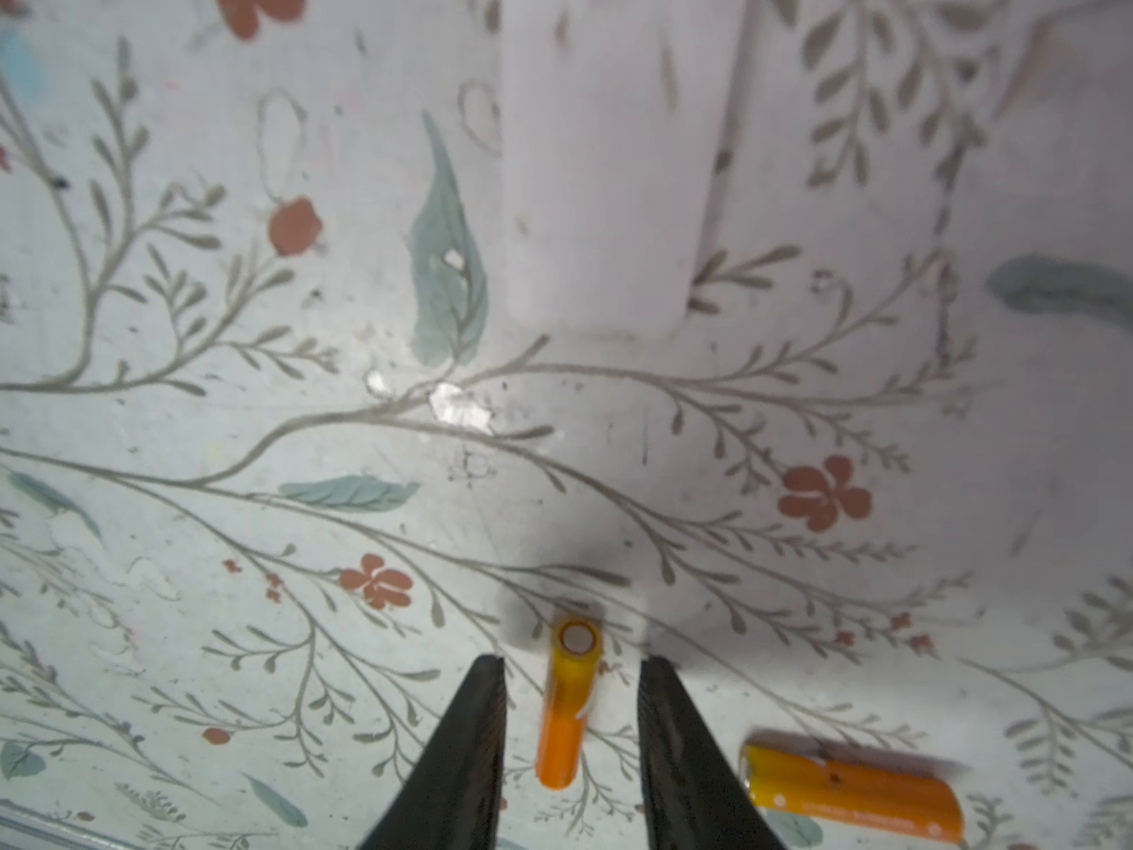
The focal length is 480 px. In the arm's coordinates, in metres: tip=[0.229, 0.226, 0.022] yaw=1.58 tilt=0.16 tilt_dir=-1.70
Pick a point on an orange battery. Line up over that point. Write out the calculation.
Orange battery: pixel (857, 795)
Spot straight below the gripper: (570, 668)
Error right in the image ~ 0.061 m
Error up in the image ~ -0.024 m
Image right, in the arm's axes = (cos(yaw), sin(yaw)) = (cos(1.58), sin(1.58)) = (-0.009, 1.000)
Image up, in the arm's axes = (-sin(yaw), cos(yaw)) = (-1.000, -0.009)
Move = error right * image right + error up * image up = 0.061 * (-0.009, 1.000) + (-0.024) * (-1.000, -0.009) = (0.023, 0.061) m
Target = tip + move = (0.229, 0.226) + (0.023, 0.061) = (0.252, 0.287) m
Distance to move = sqrt(0.023**2 + 0.061**2) = 0.065 m
Lined up before the move (within 0.02 m)? 0.065 >= 0.02, so no
